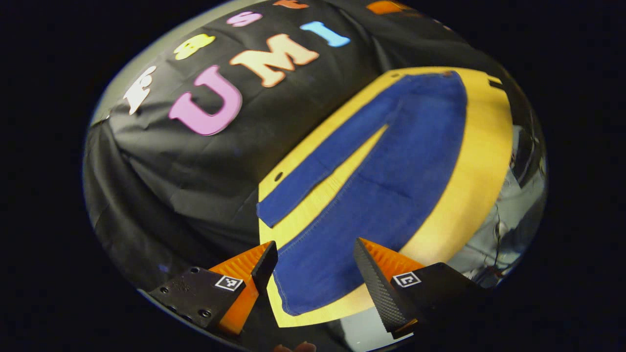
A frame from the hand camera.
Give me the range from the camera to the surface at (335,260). about 23.0 centimeters
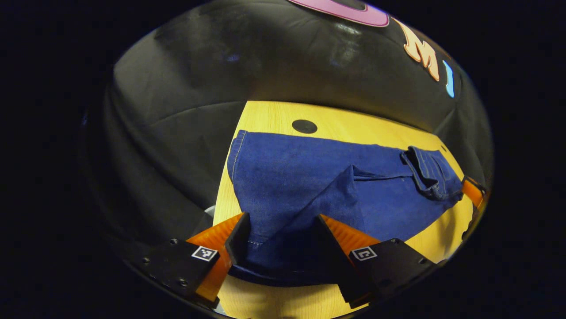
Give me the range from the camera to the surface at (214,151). about 46.5 centimeters
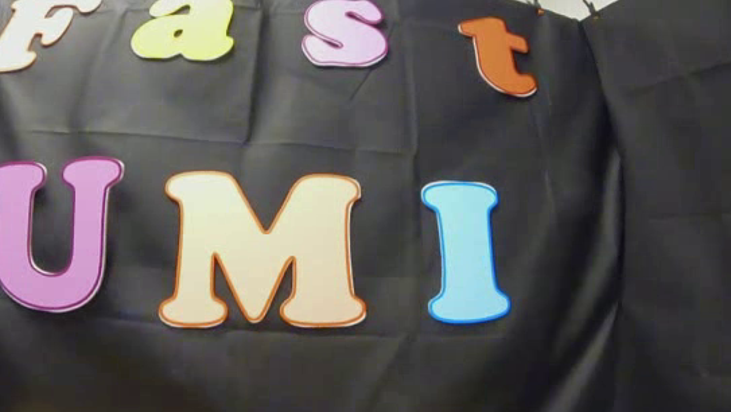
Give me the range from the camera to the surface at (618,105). about 91.2 centimeters
